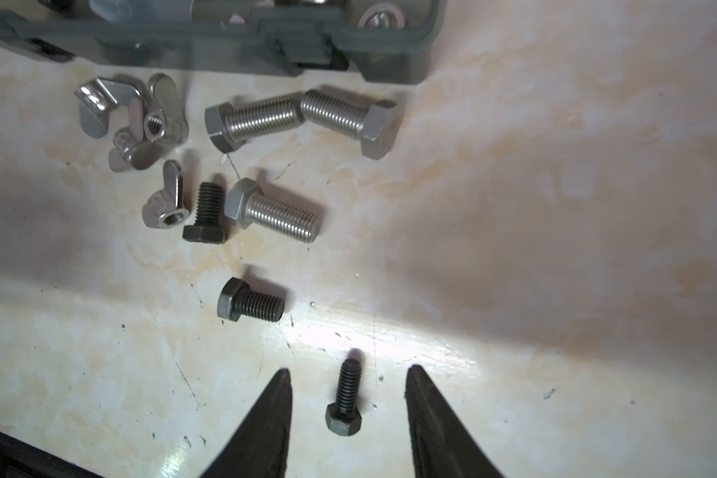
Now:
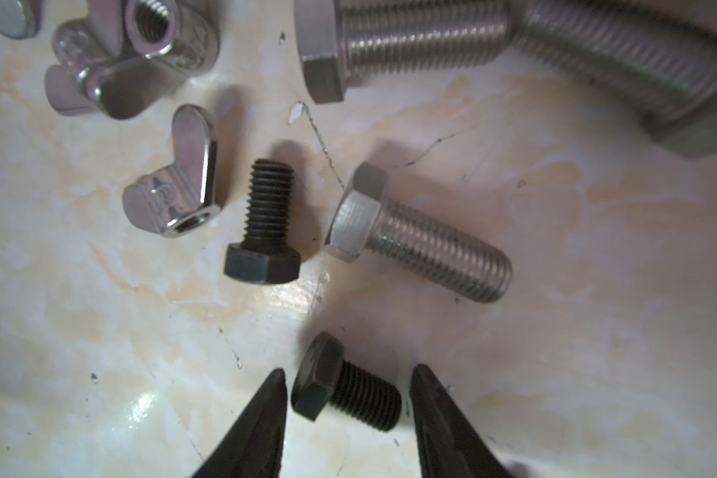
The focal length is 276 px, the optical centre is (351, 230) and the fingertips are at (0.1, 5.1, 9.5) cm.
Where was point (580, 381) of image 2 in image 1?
[376, 290]
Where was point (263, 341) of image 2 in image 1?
[214, 287]
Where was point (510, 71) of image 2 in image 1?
[314, 129]
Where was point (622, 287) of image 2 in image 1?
[385, 231]
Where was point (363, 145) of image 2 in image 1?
[255, 171]
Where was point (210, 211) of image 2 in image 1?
[182, 212]
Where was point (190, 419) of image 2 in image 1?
[176, 347]
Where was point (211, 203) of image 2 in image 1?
[182, 207]
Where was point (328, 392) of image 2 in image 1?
[229, 298]
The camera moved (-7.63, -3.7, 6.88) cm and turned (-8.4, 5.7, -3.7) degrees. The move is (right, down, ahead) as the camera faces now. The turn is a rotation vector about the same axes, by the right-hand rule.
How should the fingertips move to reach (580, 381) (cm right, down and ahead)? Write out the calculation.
Same point in image 1: (376, 290)
Lens distortion: small
With the camera's turn undone = (376, 290) rotated by (8.4, -5.7, 3.7) degrees = (346, 249)
Shift in x = 346 − 580 = -234 px
Pixels from centre = 346 − 351 = -5 px
Depth = (focal length × move right − pixels from centre × move ahead) ÷ shift = (276 × (-7.63) − (-5) × 6.88) ÷ (-234) = (-2105.88 − (-34.4)) ÷ (-234) = -2071.48 ÷ (-234) = 8.9 cm
Right of the camera ≈ 7.4 cm
Down from the camera ≈ 4.6 cm
From the fingertips = (right, down, depth) − fingertips = (7.4, 4.6, 8.9) − (0.1, 5.1, 9.5) = (7.3, -0.5, -0.6) cm
If I closed now, would that point be between the fingertips? no
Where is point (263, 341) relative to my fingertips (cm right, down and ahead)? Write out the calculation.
Same point in image 1: (214, 287)
Lens distortion: small
With the camera's turn undone = (214, 287) rotated by (8.4, -5.7, 3.7) degrees = (178, 238)
Shift in y = 238 − 341 = -103 px
Pixels from centre = 238 − 230 = 8 px
Depth = (focal length × move down − pixels from centre × move ahead) ÷ shift = (276 × (-3.7) − 8 × 6.88) ÷ (-103) = (-1021.2 − 55.04) ÷ (-103) = -1076.24 ÷ (-103) = 10.4 cm
Right of the camera ≈ -3.3 cm
Down from the camera ≈ 3.9 cm
From the fingertips = (right, down, depth) − fingertips = (-3.3, 3.9, 10.4) − (0.1, 5.1, 9.5) = (-3.4, -1.2, 0.9) cm
If I closed now, would that point be between the fingertips? maybe
